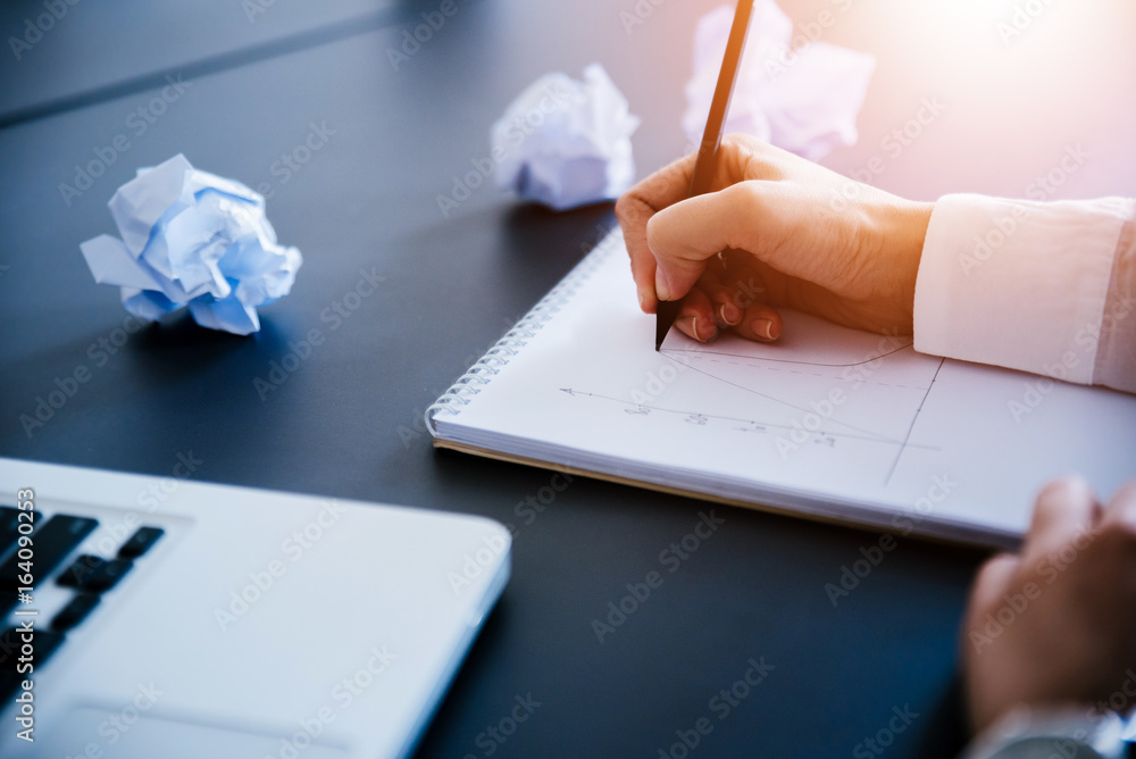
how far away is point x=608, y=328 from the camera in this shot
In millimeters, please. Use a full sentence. From where the picture was taken, point x=608, y=328 is about 438 millimeters away.
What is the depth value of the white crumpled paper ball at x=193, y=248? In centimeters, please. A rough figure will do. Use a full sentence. Relative to the camera, the white crumpled paper ball at x=193, y=248 sits at a depth of 44 centimeters.
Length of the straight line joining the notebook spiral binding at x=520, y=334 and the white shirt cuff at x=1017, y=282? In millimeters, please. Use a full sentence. The straight-line distance between the notebook spiral binding at x=520, y=334 and the white shirt cuff at x=1017, y=282 is 167 millimeters.
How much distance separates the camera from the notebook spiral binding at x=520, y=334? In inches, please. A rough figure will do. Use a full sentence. From the lens, the notebook spiral binding at x=520, y=334 is about 17 inches away.
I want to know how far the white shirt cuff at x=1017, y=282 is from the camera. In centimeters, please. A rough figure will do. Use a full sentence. In camera coordinates, the white shirt cuff at x=1017, y=282 has a depth of 41 centimeters.
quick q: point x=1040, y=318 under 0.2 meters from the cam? no
